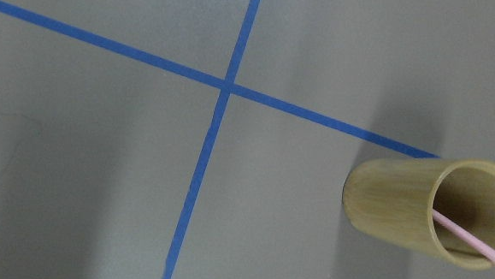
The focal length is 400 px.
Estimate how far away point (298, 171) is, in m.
0.405
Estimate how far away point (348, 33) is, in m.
0.419
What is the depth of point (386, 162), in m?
0.385
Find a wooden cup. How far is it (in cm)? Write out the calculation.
Position in the image: (391, 195)
Edge pixels: (418, 250), (420, 159)
Size in the image = √((420 − 418)² + (250 − 159)²) = 91 px
Physical size ≈ 7.4 cm
Distance = focal length × physical size ÷ size in the image = 400 × 7.4 ÷ 91 = 32.5 cm
